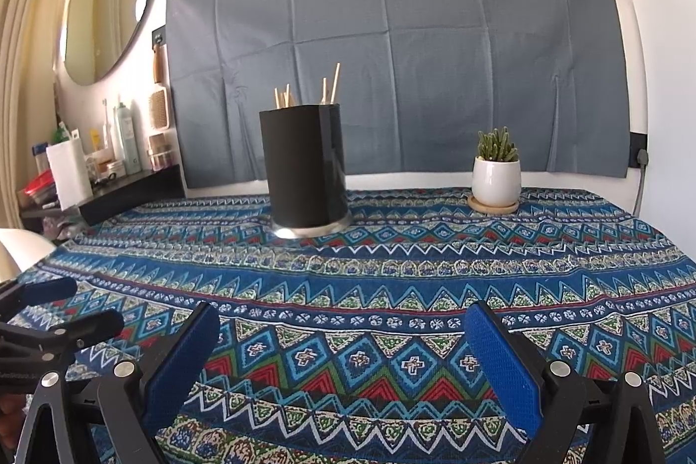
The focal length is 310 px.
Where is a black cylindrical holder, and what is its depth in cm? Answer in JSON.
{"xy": [301, 138], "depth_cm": 35.1}
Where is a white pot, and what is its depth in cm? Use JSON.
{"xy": [494, 181], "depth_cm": 39.0}
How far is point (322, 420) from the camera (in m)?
0.141
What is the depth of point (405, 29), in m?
0.528
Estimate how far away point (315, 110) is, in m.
0.345
